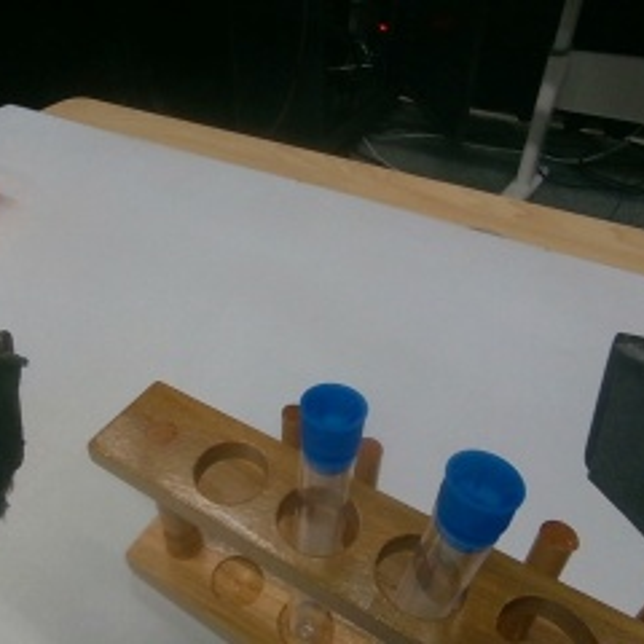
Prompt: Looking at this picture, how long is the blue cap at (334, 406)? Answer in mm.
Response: 22

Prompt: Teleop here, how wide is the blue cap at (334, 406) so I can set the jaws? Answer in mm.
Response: 14

